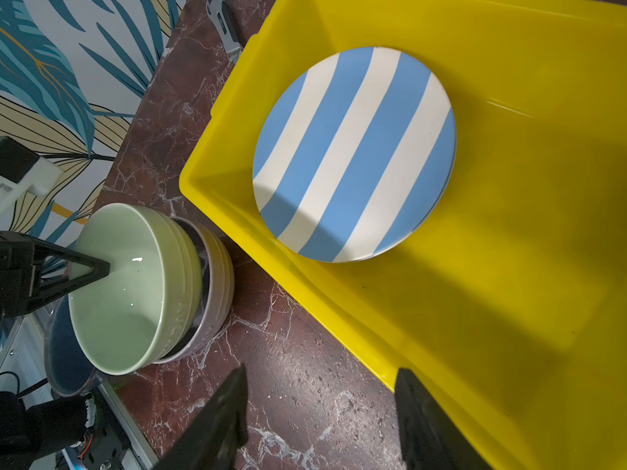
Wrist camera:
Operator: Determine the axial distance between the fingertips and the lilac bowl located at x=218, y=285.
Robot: 0.171 m
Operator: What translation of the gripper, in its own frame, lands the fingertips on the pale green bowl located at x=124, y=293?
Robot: left by 0.229 m, then down by 0.119 m, then forward by 0.192 m
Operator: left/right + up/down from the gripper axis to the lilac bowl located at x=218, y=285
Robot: left by 0.105 m, then down by 0.092 m
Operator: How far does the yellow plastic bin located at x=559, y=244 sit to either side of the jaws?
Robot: right by 0.197 m
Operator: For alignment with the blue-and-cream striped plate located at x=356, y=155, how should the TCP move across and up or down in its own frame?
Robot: right by 0.040 m, then up by 0.033 m
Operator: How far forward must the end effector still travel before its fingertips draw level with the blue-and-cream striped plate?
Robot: 0.196 m
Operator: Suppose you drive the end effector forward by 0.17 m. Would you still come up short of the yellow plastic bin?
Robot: no
